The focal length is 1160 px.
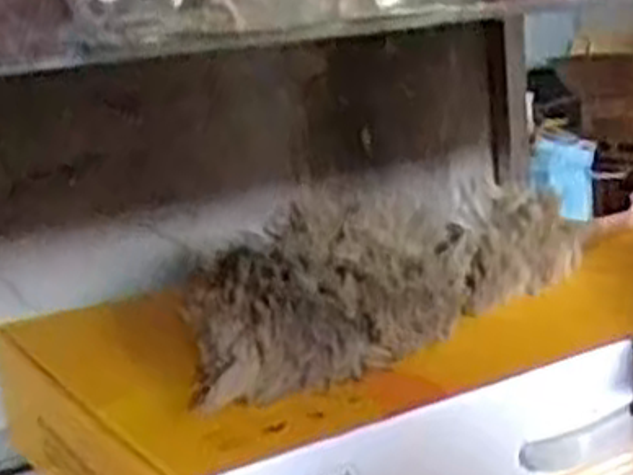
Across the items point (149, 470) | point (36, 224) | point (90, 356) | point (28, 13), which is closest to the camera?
point (28, 13)

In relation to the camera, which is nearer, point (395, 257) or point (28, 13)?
point (28, 13)

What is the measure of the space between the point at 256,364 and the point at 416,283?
12.4 cm

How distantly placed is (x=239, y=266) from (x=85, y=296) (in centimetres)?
37.2

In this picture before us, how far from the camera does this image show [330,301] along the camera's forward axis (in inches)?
29.09

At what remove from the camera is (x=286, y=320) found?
2.390 feet

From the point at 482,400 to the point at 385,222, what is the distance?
148mm

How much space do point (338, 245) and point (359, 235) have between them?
0.079 feet

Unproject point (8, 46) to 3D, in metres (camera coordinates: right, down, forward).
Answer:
(-0.075, -0.046, 0.290)

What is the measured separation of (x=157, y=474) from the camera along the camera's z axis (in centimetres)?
67.1

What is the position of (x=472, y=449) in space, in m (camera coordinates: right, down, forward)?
(0.101, 0.138, 0.745)

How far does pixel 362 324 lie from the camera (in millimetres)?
751

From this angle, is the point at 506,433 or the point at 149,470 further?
the point at 506,433

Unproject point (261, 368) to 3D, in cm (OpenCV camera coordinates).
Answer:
(-3.4, 8.2, 72.5)

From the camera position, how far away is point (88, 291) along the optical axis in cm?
108.7

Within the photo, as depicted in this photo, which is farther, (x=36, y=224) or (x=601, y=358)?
(x=36, y=224)

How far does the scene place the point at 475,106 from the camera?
1086mm

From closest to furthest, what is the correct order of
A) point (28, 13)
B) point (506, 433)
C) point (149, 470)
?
point (28, 13), point (149, 470), point (506, 433)

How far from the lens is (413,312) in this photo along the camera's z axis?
77.9cm

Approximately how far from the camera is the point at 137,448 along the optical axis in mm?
707

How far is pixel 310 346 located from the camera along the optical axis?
73.4 cm

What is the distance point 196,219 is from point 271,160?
12.1 cm

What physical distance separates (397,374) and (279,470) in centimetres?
13.5
